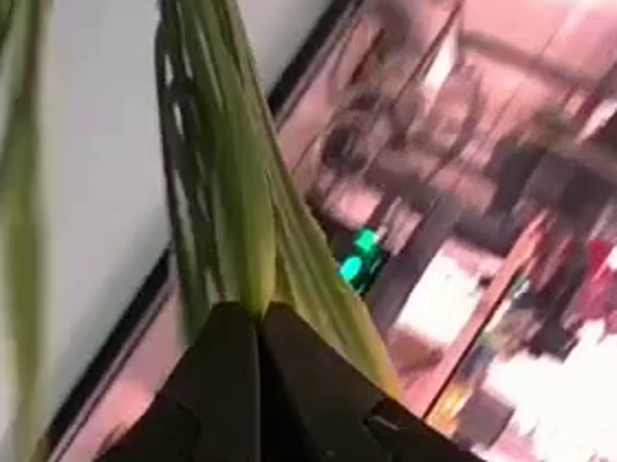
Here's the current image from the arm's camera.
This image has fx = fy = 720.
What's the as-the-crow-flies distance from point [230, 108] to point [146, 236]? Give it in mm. Around 303 millimetres.
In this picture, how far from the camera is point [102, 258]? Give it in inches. Around 15.2 inches.
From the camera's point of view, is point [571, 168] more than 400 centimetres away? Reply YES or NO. NO.
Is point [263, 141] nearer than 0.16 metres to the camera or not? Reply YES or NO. YES.
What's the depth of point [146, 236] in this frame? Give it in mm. Around 415 millimetres.
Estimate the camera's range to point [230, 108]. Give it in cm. Around 12.5 centimetres.
